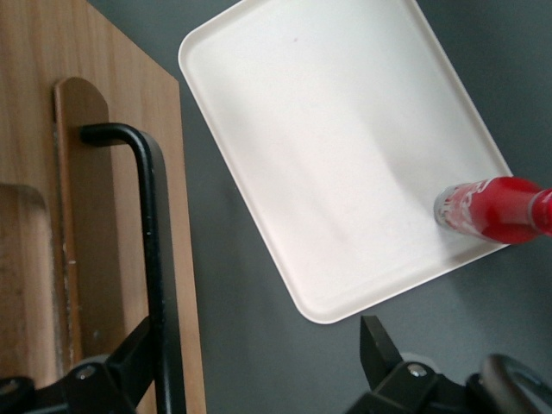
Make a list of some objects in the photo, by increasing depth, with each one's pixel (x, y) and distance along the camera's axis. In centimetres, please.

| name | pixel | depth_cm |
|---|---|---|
| red bottle | [504, 210] | 22.8 |
| white tray | [339, 126] | 38.4 |

